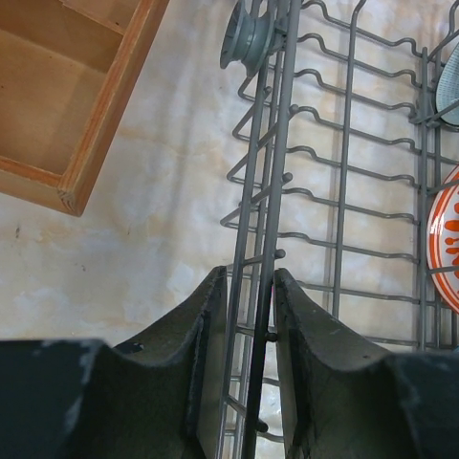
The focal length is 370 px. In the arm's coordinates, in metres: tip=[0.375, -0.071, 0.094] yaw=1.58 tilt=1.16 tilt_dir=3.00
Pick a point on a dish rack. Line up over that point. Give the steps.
Dish rack: pixel (273, 19)
Going straight down, the gripper lands at: (210, 294)
Gap right in the image ~ 0.004 m
Gap up in the image ~ 0.107 m
Image right, in the arm's axes = (cos(yaw), sin(yaw)) = (cos(1.58), sin(1.58)) = (-0.009, 1.000)
Image up, in the arm's axes = (-sin(yaw), cos(yaw)) = (-1.000, -0.009)
Move = gap right * image right + gap up * image up = 0.004 * (-0.009, 1.000) + 0.107 * (-1.000, -0.009) = (-0.107, 0.003) m
New position = tip + move = (0.375, -0.071) + (-0.107, 0.003) = (0.268, -0.068) m
Distance to move = sqrt((-0.107)**2 + 0.003**2) = 0.107 m
Lined up already (within 0.02 m)? 0.107 >= 0.02, so no
